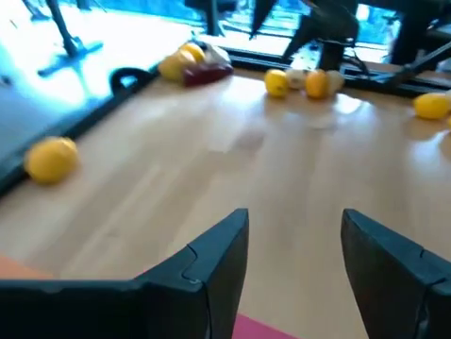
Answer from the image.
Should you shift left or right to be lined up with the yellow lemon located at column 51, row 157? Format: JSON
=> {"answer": "left"}
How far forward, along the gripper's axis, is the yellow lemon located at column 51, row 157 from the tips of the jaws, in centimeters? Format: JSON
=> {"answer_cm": 30}
